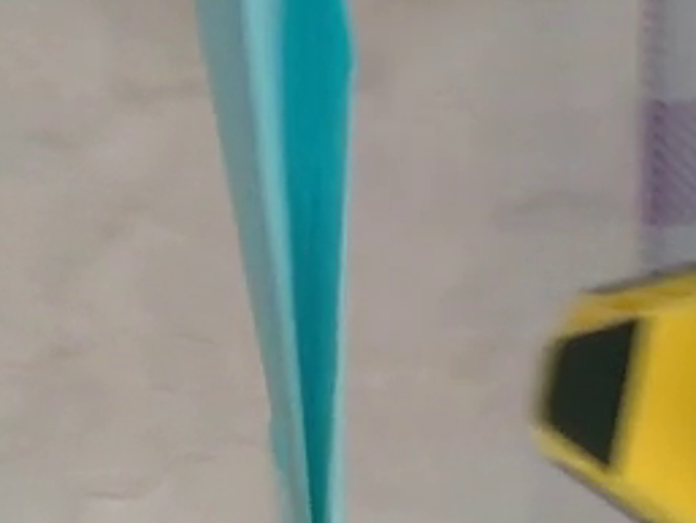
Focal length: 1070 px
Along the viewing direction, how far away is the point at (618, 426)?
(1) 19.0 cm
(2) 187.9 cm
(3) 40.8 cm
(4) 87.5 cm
(1)

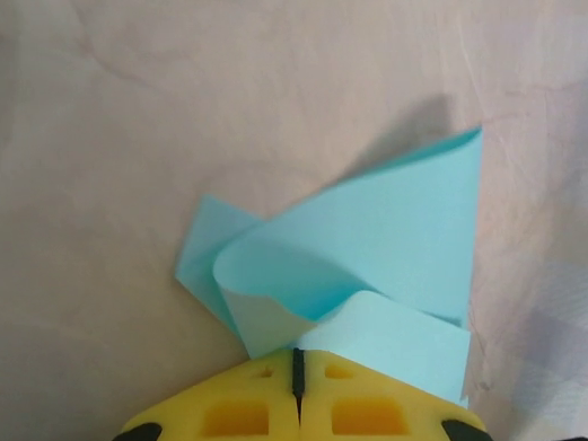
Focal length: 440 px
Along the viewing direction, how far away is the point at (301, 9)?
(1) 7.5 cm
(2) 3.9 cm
(1)

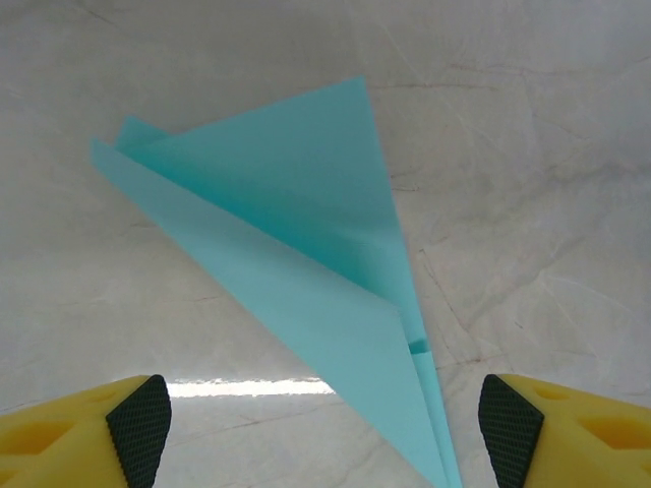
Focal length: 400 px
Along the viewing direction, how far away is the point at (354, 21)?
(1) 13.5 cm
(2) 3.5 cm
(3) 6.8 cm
(1)

